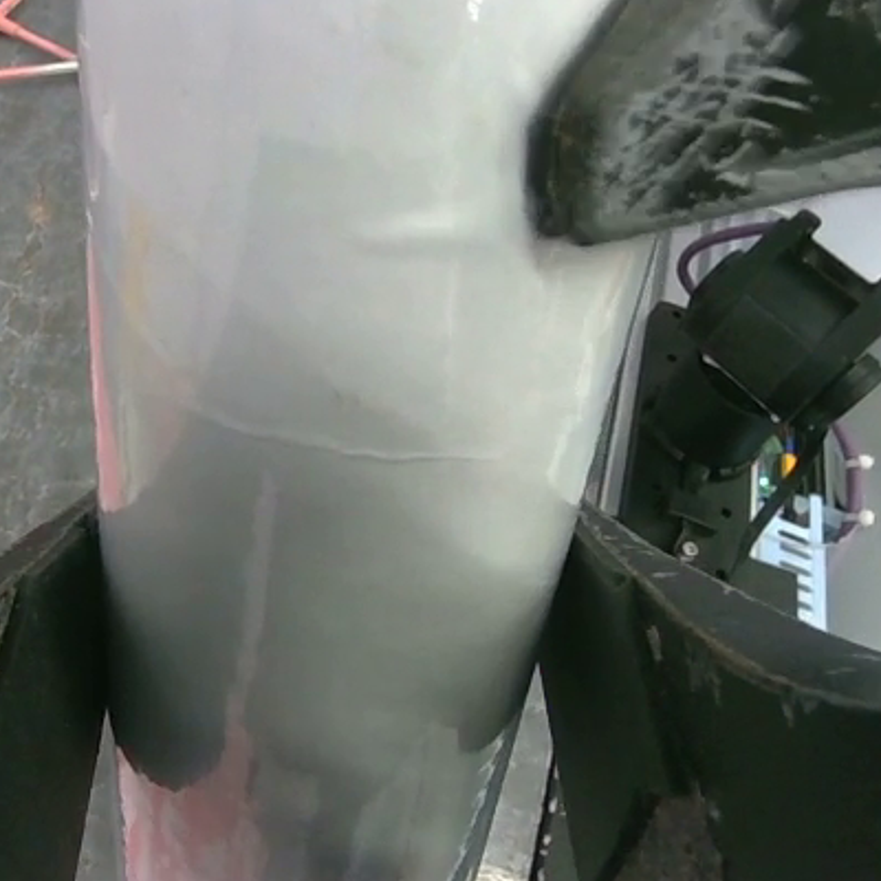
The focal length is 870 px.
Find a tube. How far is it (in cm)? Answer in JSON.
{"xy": [355, 375], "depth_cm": 8.3}
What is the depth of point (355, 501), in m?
0.090
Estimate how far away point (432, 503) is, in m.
0.091
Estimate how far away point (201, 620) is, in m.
0.101
